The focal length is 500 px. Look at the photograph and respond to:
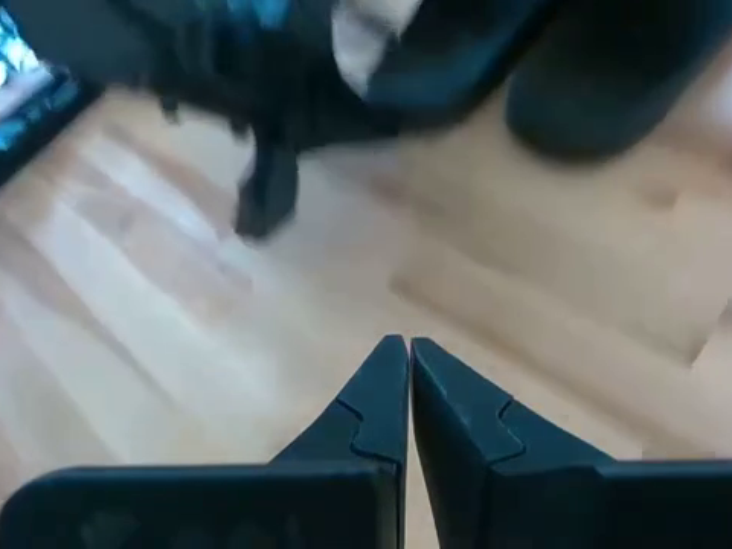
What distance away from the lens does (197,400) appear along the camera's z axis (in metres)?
0.31

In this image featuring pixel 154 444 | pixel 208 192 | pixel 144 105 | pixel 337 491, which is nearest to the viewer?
pixel 337 491

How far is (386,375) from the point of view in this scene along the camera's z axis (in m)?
0.08

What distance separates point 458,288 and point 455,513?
220mm

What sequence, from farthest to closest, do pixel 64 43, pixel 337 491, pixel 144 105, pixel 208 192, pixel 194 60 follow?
pixel 144 105 → pixel 208 192 → pixel 194 60 → pixel 64 43 → pixel 337 491

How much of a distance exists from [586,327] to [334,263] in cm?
15.7

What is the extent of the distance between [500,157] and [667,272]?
4.89 inches

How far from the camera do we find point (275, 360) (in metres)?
0.30

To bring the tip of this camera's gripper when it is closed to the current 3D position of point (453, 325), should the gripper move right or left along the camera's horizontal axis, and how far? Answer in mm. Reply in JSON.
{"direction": "right", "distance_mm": 37}

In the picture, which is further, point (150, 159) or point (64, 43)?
point (150, 159)

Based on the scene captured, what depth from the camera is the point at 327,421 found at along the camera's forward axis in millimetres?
68

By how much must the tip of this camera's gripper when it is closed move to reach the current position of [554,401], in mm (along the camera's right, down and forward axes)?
(81, 44, 132)

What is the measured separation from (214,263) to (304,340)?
10.5 centimetres

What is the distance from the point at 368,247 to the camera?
0.32m

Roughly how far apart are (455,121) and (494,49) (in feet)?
0.17

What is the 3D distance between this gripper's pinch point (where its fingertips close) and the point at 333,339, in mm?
194

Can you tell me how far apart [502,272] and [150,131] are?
37.1 centimetres

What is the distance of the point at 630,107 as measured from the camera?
280 mm

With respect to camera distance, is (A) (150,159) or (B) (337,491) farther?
(A) (150,159)

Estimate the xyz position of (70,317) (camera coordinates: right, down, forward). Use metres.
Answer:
(-0.229, 0.034, 0.385)

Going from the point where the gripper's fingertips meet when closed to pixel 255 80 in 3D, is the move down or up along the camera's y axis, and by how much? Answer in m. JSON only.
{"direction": "up", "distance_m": 0.122}

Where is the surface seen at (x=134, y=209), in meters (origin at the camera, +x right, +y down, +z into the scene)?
(-0.198, -0.056, 0.426)

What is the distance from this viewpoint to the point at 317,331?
0.30 metres

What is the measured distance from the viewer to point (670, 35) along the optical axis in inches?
11.57

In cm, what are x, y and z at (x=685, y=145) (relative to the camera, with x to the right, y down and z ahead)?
(18.7, -7.5, 28.4)

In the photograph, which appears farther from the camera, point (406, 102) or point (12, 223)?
point (12, 223)

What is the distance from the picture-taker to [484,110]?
1.145ft
